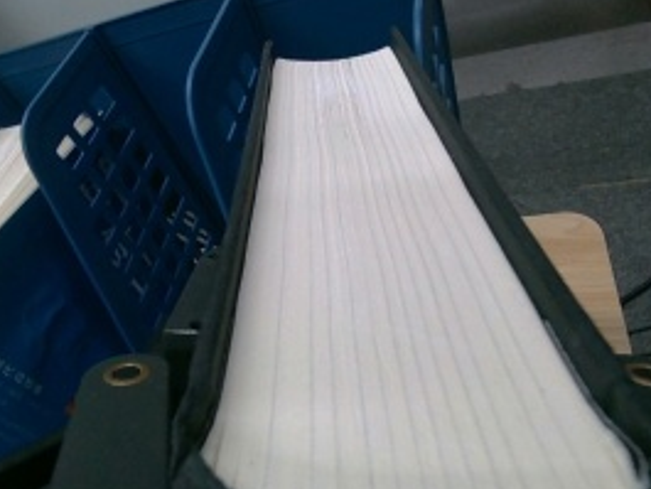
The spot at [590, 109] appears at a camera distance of 1.33 m.
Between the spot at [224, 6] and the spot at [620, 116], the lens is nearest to the spot at [224, 6].
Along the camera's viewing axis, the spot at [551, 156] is 1.27 m out.
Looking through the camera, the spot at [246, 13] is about 0.24 m away.
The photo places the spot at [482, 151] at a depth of 1.35 m.
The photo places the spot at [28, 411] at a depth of 0.25 m.
